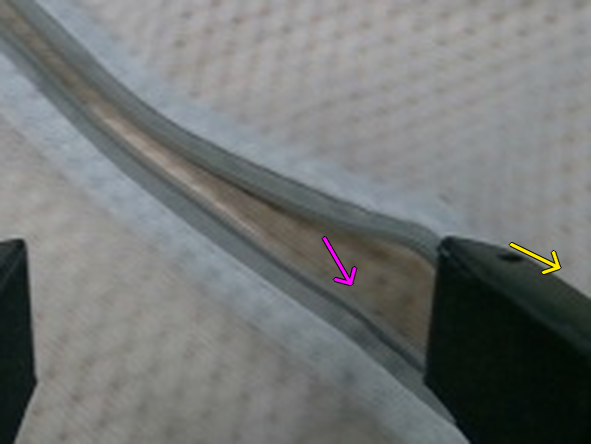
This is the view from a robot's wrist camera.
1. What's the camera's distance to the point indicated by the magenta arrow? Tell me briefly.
About 0.139 m.
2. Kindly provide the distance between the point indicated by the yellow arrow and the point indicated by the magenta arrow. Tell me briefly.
My estimate is 0.043 m.
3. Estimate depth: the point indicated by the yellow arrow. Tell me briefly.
0.148 m or so.
